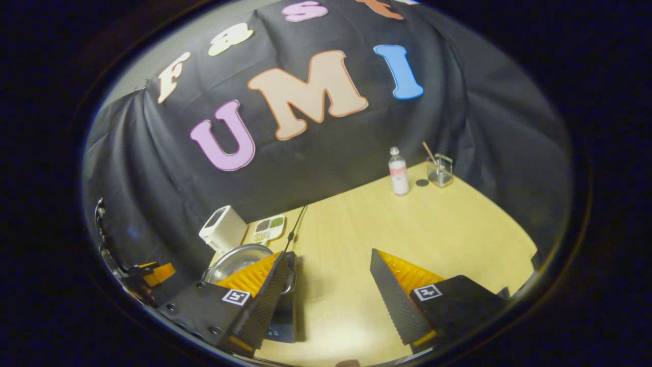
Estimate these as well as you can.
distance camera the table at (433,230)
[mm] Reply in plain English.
In camera coordinates, the table at (433,230) has a depth of 370 millimetres.
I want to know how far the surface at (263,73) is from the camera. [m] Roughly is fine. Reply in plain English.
Seen from the camera, the surface at (263,73) lies at a depth of 0.41 metres.
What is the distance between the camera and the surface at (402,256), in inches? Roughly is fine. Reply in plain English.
The z-distance from the camera to the surface at (402,256) is 14 inches.
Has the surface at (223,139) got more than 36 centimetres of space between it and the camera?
Yes.
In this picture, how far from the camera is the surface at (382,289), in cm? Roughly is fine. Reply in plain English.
Measured from the camera, the surface at (382,289) is 10 centimetres away.
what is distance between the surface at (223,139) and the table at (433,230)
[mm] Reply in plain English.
A straight line from the surface at (223,139) to the table at (433,230) would be 791 millimetres long.
